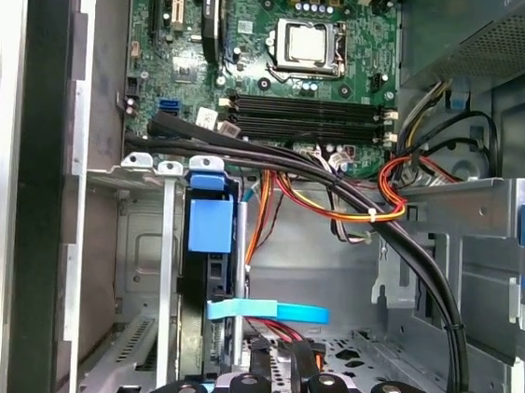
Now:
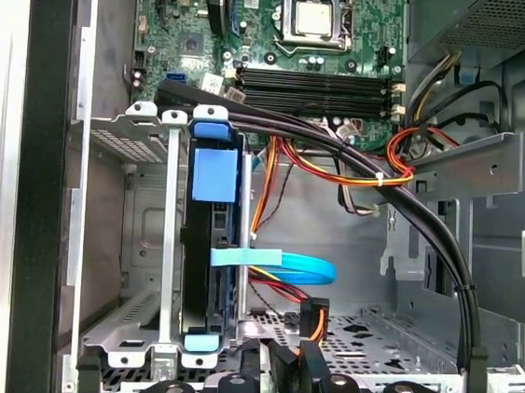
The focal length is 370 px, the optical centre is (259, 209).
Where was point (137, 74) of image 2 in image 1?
[130, 101]
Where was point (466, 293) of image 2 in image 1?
[455, 333]
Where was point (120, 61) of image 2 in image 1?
[113, 90]
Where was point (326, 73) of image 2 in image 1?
[320, 99]
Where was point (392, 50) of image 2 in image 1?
[385, 77]
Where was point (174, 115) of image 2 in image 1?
[170, 166]
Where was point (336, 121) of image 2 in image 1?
[329, 148]
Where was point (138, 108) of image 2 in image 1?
[133, 159]
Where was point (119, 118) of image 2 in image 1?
[115, 169]
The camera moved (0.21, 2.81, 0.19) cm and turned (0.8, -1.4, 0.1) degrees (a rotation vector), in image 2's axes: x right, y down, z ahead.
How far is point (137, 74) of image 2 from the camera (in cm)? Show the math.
Match in image 1: (130, 101)
Lens distortion: small
Corrected for the turn = (130, 101) rotated by (-0.8, 1.4, -0.1) degrees = (140, 108)
Shift in y = 108 - 74 = 34 px
Pixels from centre = 108 - 209 = -101 px
Depth = (focal length × move down - pixels from centre × move ahead) / shift = (370 × 2.81 - (-101) × 0.19) / 34 = (1039.7 - (-19.19)) / 34 = 1058.89 / 34 = 31.1 cm
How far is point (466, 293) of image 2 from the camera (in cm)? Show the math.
Match in image 1: (455, 333)
Lens distortion: small
Corrected for the turn = (455, 333) rotated by (-0.8, 1.4, -0.1) degrees = (468, 340)
Shift in y = 340 - 293 = 47 px
Pixels from centre = 340 - 209 = 131 px
Depth = (focal length × move down - pixels from centre × move ahead) / shift = (370 × 2.81 - 131 × 0.19) / 47 = (1039.7 - 24.89) / 47 = 1014.81 / 47 = 21.6 cm
